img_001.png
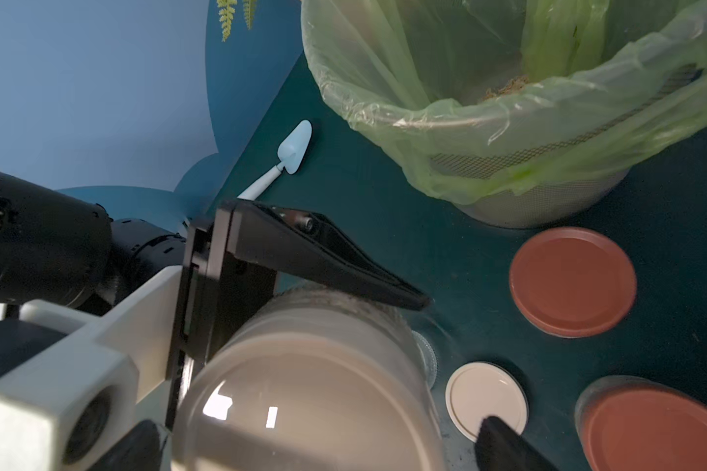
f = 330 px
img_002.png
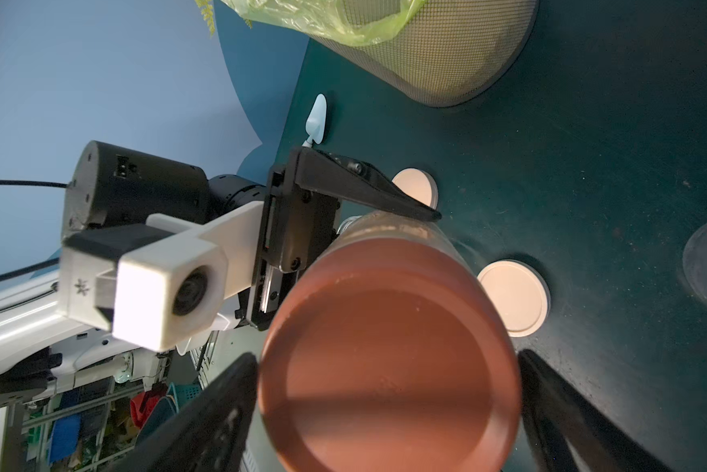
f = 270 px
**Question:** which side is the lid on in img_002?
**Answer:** Right

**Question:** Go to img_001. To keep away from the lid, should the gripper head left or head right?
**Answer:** Left

